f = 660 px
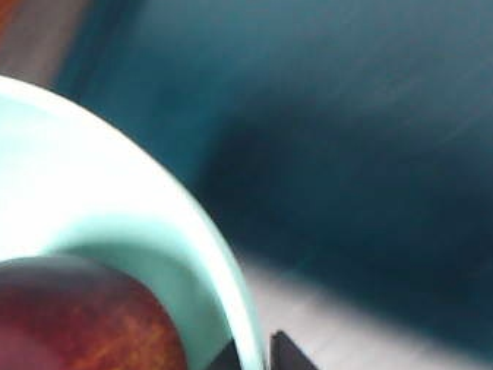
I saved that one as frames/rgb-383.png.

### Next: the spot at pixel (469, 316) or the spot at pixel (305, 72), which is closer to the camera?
spot at pixel (469, 316)

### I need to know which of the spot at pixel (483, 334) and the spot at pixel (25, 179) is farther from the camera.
spot at pixel (483, 334)

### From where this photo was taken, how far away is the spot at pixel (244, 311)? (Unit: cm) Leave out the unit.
9.6

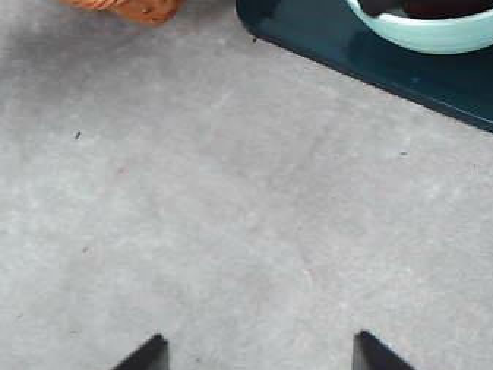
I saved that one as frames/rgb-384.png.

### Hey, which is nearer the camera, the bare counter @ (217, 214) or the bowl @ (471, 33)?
bowl

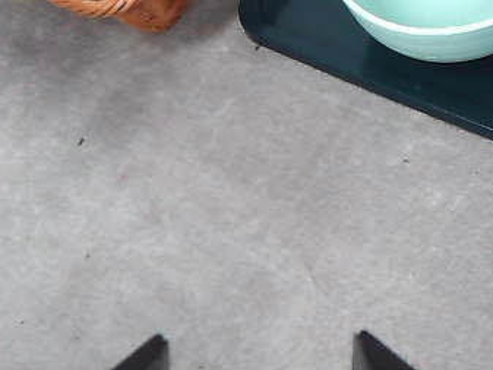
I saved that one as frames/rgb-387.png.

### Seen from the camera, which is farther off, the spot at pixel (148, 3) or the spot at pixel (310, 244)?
spot at pixel (148, 3)

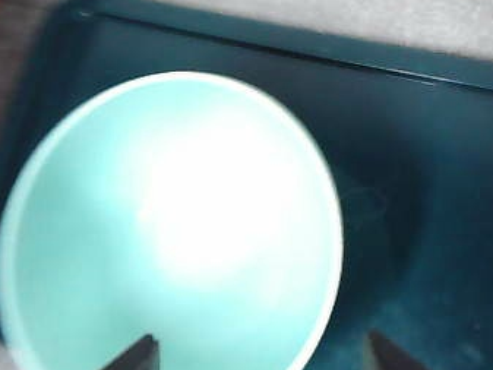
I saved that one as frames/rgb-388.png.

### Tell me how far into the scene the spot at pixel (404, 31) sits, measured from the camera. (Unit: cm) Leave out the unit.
26.4

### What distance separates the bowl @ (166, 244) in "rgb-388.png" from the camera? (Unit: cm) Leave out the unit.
27.0

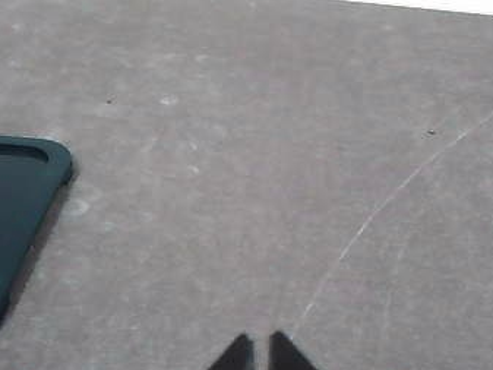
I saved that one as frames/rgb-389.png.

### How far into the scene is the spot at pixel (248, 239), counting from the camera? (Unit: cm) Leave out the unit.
33.8

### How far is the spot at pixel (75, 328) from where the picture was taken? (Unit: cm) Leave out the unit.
27.7

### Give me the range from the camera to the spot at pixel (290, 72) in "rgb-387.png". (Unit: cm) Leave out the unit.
37.8

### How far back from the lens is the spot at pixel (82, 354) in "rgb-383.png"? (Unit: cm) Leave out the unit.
11.1

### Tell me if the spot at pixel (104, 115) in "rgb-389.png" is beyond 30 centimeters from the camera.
Yes.

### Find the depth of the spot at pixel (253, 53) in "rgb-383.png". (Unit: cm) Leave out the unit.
26.2

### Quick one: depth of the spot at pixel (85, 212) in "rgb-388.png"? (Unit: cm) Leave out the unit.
25.7

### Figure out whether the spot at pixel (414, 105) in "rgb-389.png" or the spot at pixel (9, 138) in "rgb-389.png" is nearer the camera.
spot at pixel (9, 138) in "rgb-389.png"

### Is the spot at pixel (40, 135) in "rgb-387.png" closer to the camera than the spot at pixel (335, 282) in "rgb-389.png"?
No.

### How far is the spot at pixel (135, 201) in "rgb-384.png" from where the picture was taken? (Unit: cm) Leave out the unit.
37.1

